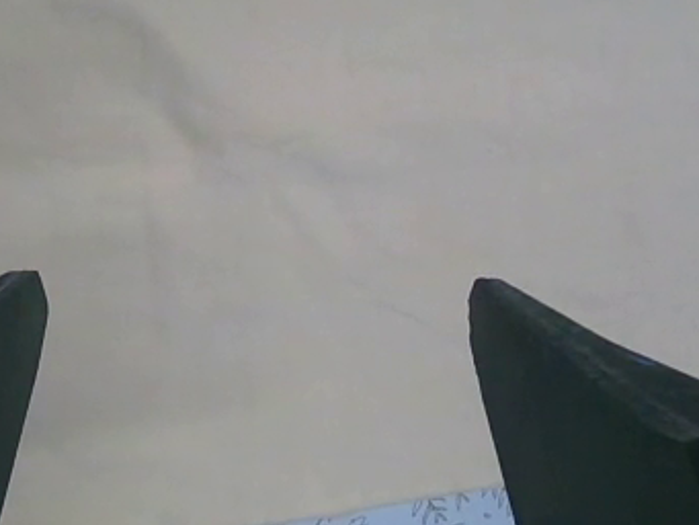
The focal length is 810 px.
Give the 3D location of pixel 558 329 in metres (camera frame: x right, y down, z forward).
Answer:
(0.029, 0.009, 0.119)

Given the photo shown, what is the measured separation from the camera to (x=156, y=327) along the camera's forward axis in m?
0.281

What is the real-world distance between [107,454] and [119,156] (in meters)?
0.109

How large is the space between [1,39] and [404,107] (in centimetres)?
13.7

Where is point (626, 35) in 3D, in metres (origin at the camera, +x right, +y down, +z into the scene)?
(0.100, -0.083, 0.299)

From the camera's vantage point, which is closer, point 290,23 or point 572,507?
point 572,507

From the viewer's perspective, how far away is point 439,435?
1.075 feet

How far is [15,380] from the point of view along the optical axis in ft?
0.432

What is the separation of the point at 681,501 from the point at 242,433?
0.236 m

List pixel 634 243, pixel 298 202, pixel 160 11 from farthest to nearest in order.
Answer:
pixel 634 243, pixel 298 202, pixel 160 11

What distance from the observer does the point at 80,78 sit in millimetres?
250

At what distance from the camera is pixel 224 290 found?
0.933 ft

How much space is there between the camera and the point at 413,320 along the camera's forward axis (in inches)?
12.17

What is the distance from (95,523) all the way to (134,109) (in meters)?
0.154

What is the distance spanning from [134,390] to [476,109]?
158mm

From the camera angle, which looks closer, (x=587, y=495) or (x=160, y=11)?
(x=587, y=495)

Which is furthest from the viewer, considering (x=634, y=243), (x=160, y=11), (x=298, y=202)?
(x=634, y=243)

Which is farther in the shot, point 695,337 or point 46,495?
point 695,337

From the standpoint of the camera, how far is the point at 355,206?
11.38 inches

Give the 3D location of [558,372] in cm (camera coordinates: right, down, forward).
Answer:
(2.7, 1.4, 11.1)

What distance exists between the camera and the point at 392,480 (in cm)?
32.8

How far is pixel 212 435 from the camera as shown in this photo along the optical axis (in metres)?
0.300

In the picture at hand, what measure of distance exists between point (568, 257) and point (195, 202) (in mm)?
145
